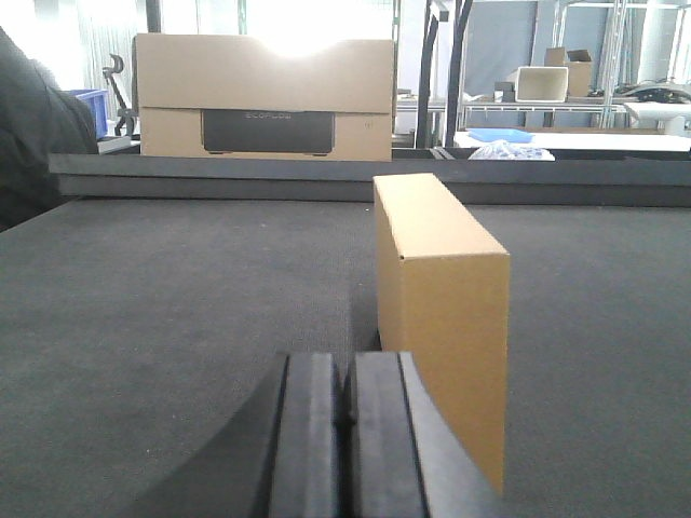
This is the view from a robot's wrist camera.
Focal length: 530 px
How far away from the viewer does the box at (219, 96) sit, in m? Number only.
0.939
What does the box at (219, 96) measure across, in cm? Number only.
19.3
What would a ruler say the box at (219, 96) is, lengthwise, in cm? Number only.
44.9
